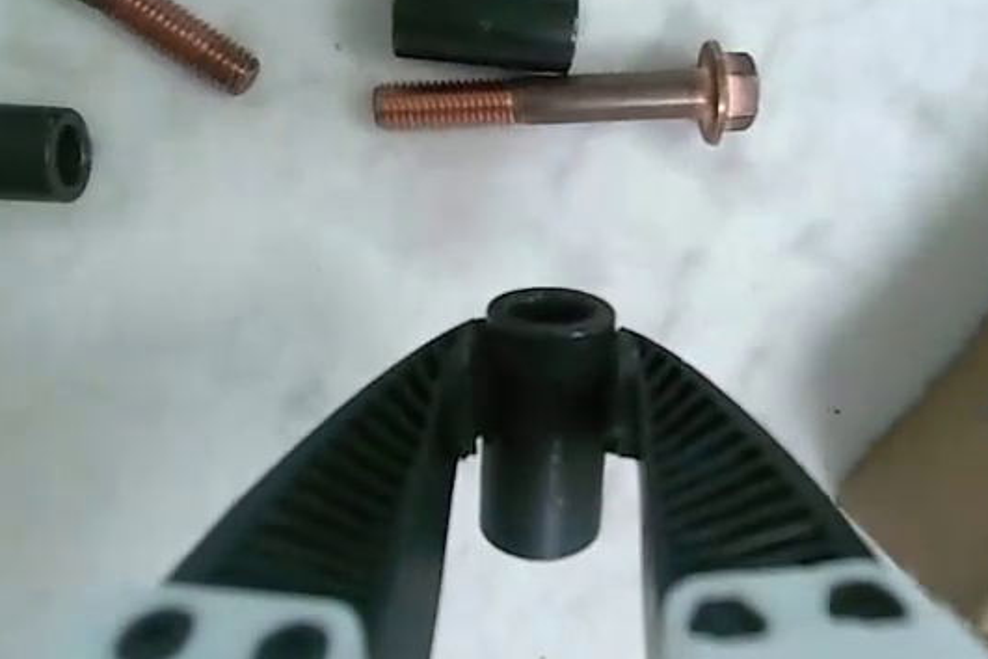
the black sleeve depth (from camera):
12 centimetres.
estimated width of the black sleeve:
2 centimetres.
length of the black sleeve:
4 centimetres.
